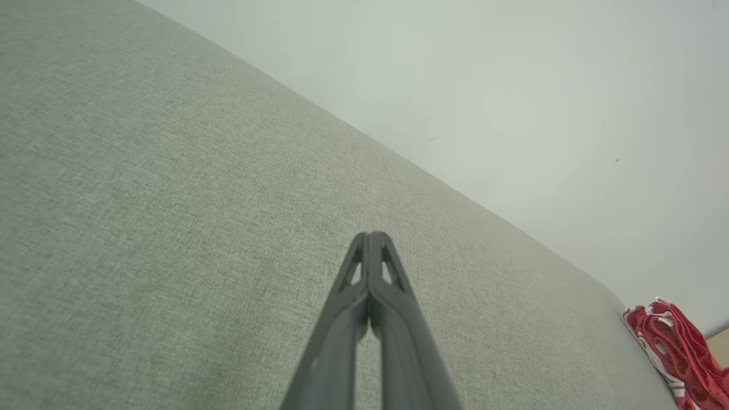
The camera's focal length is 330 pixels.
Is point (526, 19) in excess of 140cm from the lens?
No
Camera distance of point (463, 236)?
34.2cm
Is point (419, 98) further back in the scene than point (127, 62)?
Yes
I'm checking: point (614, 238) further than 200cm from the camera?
No
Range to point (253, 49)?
59.2cm
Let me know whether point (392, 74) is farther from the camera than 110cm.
No
